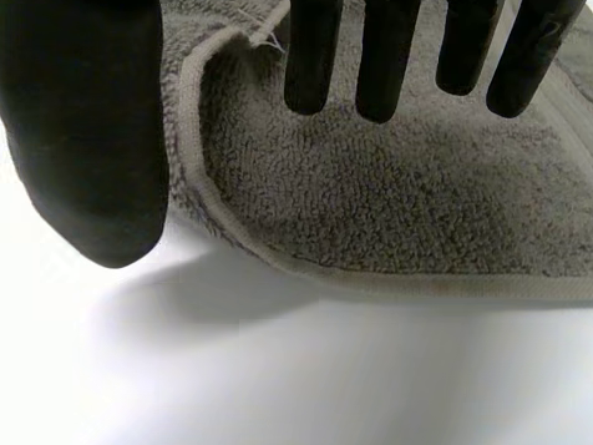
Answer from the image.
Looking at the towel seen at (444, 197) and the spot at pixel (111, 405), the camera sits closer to the spot at pixel (111, 405).
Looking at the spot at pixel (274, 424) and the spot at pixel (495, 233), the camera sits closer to the spot at pixel (274, 424).
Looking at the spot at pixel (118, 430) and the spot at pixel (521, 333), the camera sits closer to the spot at pixel (118, 430).
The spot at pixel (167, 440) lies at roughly 4.1 inches from the camera.
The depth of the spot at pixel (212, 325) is 4.8 inches.
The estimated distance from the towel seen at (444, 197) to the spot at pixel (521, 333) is 2.0 inches.
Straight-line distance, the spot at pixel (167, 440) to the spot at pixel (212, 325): 1.1 inches.
